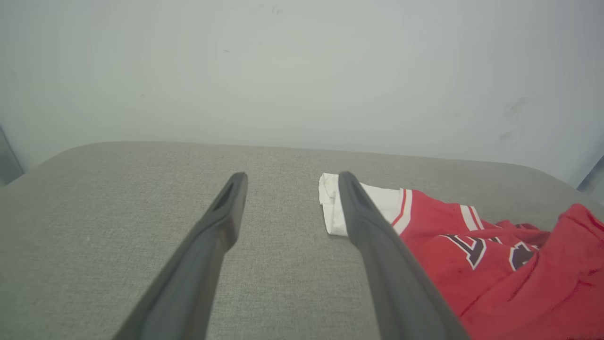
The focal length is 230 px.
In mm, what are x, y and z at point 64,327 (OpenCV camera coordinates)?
(-181, 127, 164)

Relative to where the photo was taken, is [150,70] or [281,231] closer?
[281,231]

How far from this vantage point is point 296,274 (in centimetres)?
22.3

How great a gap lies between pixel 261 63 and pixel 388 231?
549 millimetres

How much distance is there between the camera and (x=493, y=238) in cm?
22.3

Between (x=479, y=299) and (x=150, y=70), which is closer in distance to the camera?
(x=479, y=299)

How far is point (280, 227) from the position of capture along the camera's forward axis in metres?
0.270

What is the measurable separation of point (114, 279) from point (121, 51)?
0.524m

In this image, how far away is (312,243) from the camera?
255 millimetres

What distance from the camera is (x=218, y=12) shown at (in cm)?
48.5

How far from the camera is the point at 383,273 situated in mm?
62

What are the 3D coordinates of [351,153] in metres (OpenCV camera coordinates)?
(0.109, -0.021, 0.486)

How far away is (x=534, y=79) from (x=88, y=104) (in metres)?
1.201

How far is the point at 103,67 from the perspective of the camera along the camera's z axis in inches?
20.30

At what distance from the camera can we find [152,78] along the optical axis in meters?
0.537

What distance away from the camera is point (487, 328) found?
0.546ft

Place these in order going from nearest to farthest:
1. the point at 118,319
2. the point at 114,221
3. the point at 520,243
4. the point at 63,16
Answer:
1. the point at 118,319
2. the point at 520,243
3. the point at 114,221
4. the point at 63,16

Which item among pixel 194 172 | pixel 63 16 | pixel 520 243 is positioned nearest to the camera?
pixel 520 243

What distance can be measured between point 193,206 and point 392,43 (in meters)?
0.556

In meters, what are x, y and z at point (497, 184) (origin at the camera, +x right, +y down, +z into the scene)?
(0.376, 0.041, 0.427)

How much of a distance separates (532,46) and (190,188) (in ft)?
2.903

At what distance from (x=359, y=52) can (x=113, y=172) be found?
548 mm

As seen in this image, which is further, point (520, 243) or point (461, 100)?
point (461, 100)
